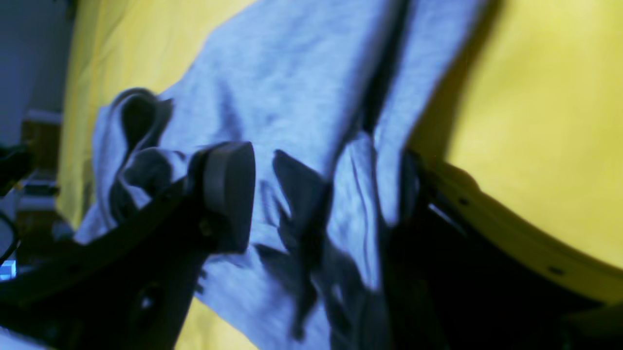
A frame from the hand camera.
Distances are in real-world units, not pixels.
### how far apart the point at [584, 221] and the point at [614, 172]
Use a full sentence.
The segment joining the point at [584, 221] and the point at [614, 172] has a length of 13 millimeters.

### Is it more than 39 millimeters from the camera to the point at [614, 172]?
yes

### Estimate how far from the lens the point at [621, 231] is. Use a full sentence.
The point at [621, 231] sits 59 millimeters from the camera.

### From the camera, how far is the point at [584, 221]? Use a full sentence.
Along the camera's viewing axis, the point at [584, 221] is 64 millimeters out.

